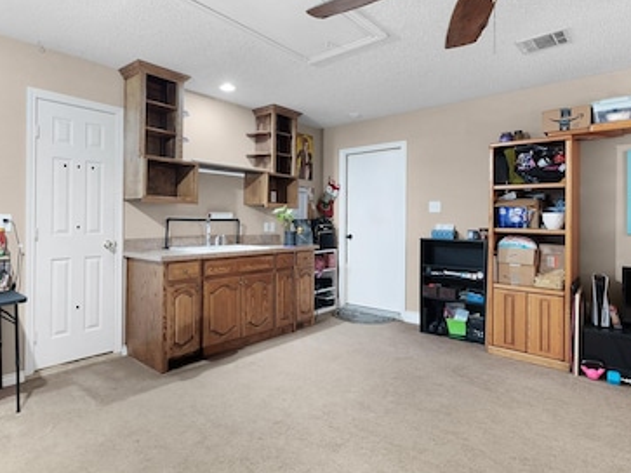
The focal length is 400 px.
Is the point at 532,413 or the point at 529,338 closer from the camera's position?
the point at 532,413

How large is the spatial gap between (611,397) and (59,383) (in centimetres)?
397

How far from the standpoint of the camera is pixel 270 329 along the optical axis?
409 cm

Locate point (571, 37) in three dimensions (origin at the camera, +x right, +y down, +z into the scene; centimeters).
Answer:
(179, -144, 310)

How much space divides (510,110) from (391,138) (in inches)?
51.5

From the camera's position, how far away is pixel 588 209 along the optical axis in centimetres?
402

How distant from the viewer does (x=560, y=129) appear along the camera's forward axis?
146 inches

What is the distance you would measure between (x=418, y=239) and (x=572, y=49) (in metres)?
2.40

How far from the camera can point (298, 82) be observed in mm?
3844

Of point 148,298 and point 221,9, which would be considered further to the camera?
point 148,298

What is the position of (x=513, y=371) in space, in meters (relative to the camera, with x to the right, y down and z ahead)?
(1.58, 1.10, 3.61)

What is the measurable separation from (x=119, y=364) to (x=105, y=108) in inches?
85.9

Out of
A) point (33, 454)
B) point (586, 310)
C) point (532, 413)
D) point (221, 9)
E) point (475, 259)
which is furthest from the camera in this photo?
point (475, 259)

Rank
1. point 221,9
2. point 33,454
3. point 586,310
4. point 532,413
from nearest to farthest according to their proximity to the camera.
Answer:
point 33,454 < point 221,9 < point 532,413 < point 586,310

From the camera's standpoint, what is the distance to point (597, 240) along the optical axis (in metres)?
4.00

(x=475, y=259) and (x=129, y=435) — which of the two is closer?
(x=129, y=435)

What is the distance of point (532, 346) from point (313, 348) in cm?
192

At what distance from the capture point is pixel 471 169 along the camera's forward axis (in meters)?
4.63

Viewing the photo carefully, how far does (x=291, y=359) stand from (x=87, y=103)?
110 inches

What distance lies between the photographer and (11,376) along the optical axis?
9.10 ft

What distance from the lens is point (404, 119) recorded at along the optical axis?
509 centimetres

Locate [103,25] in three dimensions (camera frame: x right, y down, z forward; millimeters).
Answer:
(-1466, -1450, 2545)

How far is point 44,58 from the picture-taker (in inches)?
112
